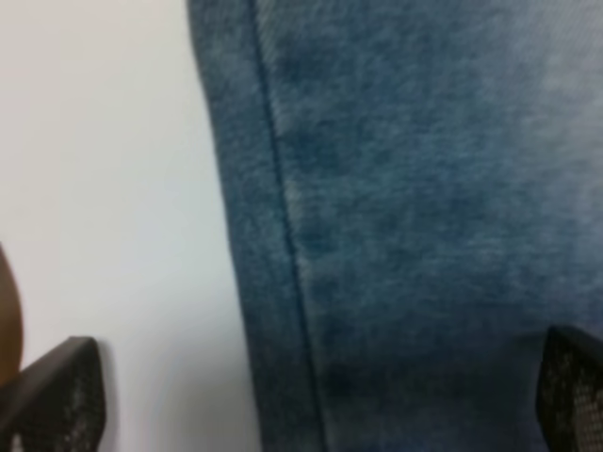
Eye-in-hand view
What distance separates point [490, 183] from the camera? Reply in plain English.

Its depth is about 0.121 m.

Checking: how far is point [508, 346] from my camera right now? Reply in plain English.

0.134 m from the camera.

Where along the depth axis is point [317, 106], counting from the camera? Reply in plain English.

That's 0.114 m.

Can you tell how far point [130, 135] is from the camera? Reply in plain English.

Maybe 0.116 m.

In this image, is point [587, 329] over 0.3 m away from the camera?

No.

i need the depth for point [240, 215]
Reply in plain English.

0.121 m, roughly.

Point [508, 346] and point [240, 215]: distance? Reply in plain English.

Around 0.069 m.

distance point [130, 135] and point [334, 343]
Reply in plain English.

I'd say 0.063 m.

